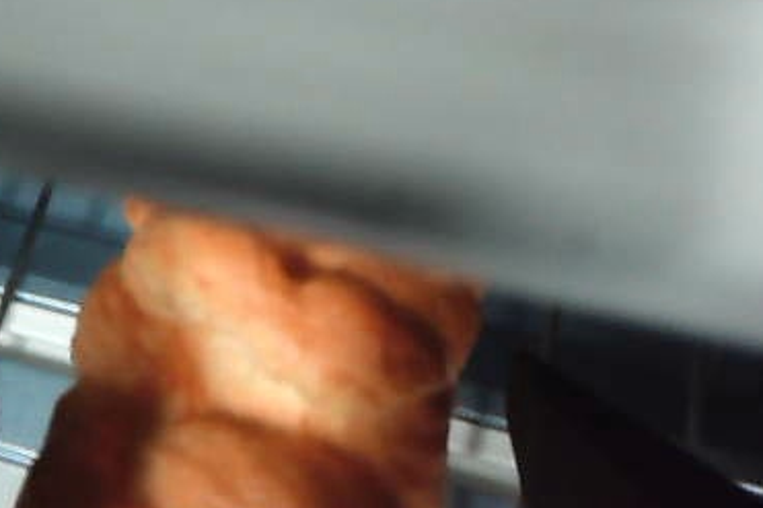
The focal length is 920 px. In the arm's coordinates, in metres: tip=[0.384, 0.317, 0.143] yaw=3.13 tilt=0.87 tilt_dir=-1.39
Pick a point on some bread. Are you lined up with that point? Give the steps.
Bread: at (229, 500)
Going straight down, the gripper lands at: (256, 386)
Gap right in the picture: about 0.001 m
Gap up in the picture: about -0.017 m
Picture right, in the arm's axes = (cos(yaw), sin(yaw)) = (cos(3.13), sin(3.13)) = (-1.000, 0.012)
Picture up, in the arm's axes = (-sin(yaw), cos(yaw)) = (-0.012, -1.000)
Move = gap right * picture right + gap up * picture up = 0.001 * (-1.000, 0.012) + (-0.017) * (-0.012, -1.000) = (-0.001, 0.017) m
Goal = tip + move = (0.384, 0.317) + (-0.001, 0.017) = (0.383, 0.334) m
Length of the move = sqrt((-0.001)^2 + 0.017^2) = 0.017 m
Lined up (within 0.02 m)? 0.017 < 0.02, so yes
